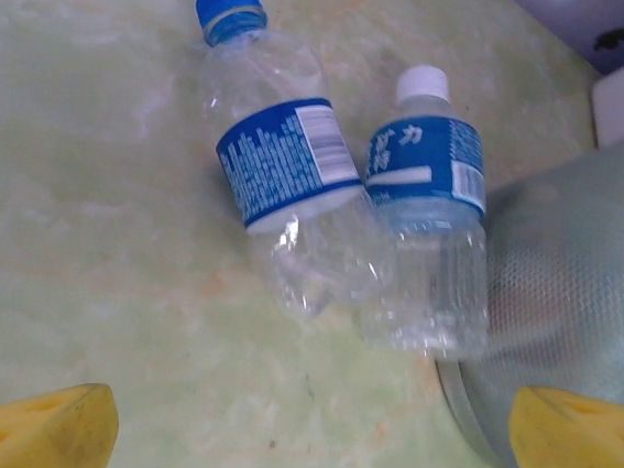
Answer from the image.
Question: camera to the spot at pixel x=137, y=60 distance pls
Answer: The depth of the spot at pixel x=137, y=60 is 20.4 cm.

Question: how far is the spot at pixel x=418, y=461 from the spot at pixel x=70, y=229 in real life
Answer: The 3D distance between the spot at pixel x=70, y=229 and the spot at pixel x=418, y=461 comes to 21.7 cm.

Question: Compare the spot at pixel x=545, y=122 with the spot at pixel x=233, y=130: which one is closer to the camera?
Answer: Comparing how far the spot at pixel x=545, y=122 and the spot at pixel x=233, y=130 are from the camera, the nearer is the spot at pixel x=233, y=130.

